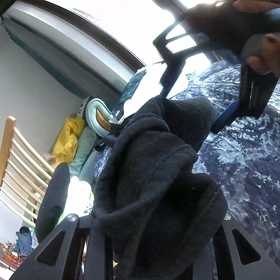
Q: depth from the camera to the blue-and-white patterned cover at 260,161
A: 12.6 cm
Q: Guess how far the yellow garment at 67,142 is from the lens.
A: 91.1 cm
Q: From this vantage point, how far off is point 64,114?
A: 119.5 cm
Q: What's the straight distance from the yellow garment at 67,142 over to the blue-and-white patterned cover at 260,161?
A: 106.7 cm
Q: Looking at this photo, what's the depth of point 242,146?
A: 16.4 cm
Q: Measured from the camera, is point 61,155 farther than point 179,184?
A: yes
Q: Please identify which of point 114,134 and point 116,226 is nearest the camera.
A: point 116,226
